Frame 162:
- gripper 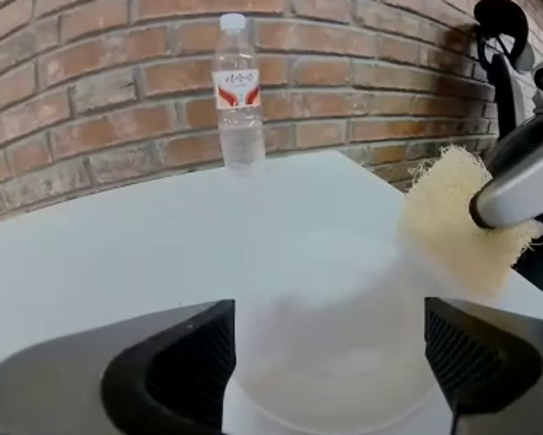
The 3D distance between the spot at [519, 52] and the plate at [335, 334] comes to 74.8 centimeters.
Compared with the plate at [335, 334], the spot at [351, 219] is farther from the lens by 9.7 centimeters.
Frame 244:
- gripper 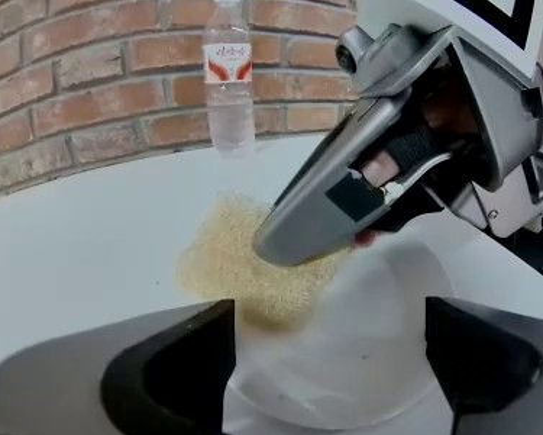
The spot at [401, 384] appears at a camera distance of 8.1 centimeters.
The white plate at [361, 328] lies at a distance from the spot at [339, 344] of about 1.6 centimeters.
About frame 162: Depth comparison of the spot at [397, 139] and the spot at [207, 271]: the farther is the spot at [397, 139].
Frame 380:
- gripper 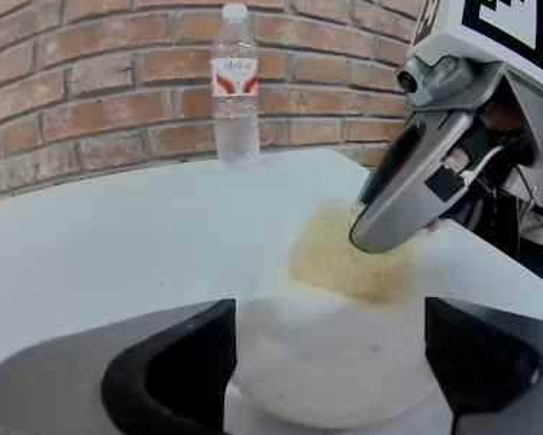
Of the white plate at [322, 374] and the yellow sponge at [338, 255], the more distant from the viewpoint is the yellow sponge.
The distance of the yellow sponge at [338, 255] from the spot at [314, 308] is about 3.8 centimeters.
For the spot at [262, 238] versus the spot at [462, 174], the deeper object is the spot at [262, 238].
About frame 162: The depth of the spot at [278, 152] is 40.2 centimeters.
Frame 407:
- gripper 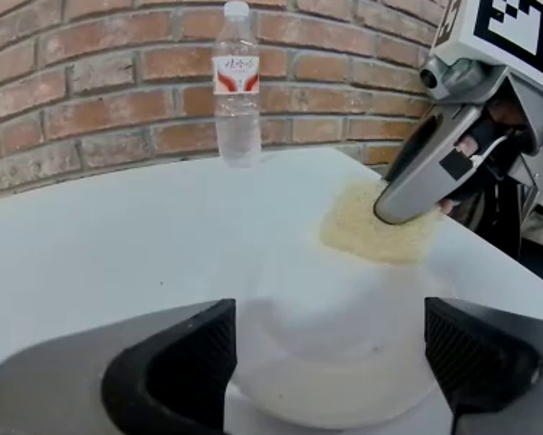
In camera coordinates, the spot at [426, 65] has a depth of 11.5 centimeters.
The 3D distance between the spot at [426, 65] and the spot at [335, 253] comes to 16.7 centimeters.
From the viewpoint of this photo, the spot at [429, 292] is 12.0 centimeters away.
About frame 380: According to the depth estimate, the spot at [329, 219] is 14.6 centimeters from the camera.
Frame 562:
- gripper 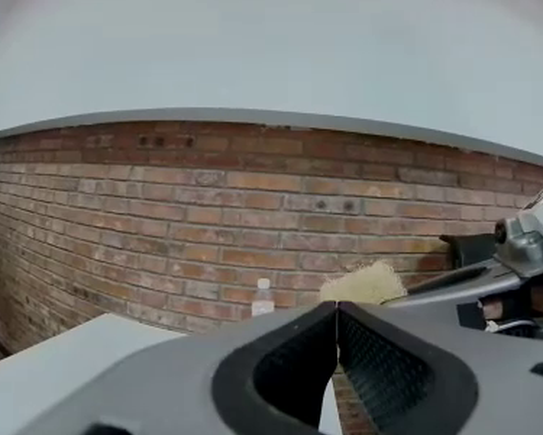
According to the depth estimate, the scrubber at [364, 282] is 15.8 centimeters from the camera.
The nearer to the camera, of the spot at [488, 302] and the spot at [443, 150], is the spot at [488, 302].
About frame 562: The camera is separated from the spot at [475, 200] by 55.9 centimeters.
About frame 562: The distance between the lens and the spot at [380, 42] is 47.0 centimeters.
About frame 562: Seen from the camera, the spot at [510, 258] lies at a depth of 9.8 centimeters.
